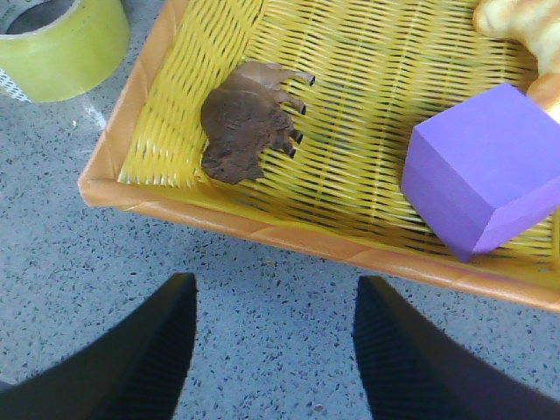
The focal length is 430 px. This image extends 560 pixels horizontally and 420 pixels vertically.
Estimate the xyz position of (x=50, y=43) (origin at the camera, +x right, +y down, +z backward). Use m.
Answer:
(-0.142, -0.098, -0.272)

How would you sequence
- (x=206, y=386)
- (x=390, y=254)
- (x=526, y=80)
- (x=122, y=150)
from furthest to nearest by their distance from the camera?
(x=526, y=80) > (x=206, y=386) > (x=122, y=150) > (x=390, y=254)

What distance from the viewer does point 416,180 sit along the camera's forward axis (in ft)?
0.805

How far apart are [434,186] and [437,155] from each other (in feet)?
0.072

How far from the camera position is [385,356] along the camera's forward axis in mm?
96

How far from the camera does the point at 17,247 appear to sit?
0.267m

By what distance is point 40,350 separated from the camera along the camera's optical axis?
244 mm

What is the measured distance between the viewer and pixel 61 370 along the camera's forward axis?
7.1cm

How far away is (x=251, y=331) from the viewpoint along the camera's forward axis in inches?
9.72

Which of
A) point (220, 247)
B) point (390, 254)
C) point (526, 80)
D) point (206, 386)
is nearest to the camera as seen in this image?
point (390, 254)

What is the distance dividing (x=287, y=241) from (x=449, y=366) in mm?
114

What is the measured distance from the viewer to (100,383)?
0.222 ft

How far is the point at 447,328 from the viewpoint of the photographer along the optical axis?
0.246m

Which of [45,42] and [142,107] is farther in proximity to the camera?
[45,42]

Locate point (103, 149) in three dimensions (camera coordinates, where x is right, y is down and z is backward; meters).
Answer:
(-0.082, -0.024, -0.204)

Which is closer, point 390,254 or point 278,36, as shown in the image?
point 390,254

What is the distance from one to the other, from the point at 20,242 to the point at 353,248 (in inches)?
8.19

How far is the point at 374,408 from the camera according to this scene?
0.102 meters

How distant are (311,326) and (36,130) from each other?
22.5 centimetres

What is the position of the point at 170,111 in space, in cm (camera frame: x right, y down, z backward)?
(-5.9, -4.9, -23.8)

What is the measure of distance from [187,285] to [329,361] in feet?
0.509

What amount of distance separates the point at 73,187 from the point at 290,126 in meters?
0.148

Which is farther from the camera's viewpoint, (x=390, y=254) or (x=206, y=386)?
(x=206, y=386)
